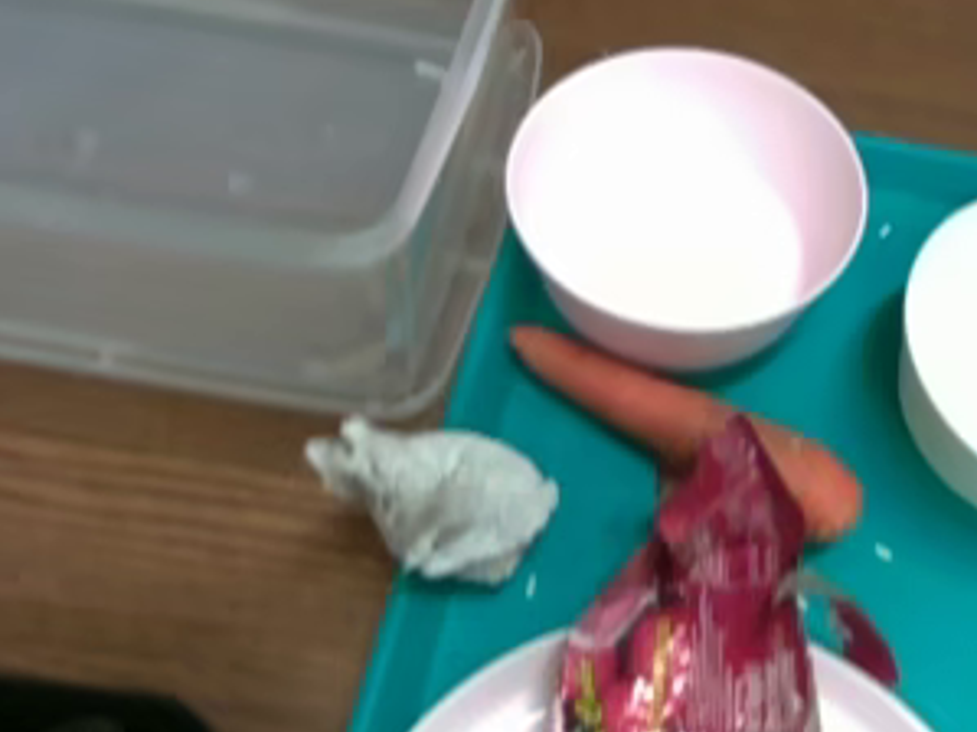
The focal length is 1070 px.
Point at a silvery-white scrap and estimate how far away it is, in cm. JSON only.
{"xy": [462, 498], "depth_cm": 29.6}
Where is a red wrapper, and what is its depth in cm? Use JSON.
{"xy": [687, 714], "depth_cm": 27.9}
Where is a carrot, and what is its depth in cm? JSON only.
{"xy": [658, 413], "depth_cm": 33.9}
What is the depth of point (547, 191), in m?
0.38
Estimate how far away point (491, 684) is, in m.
0.29
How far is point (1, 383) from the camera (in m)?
0.35
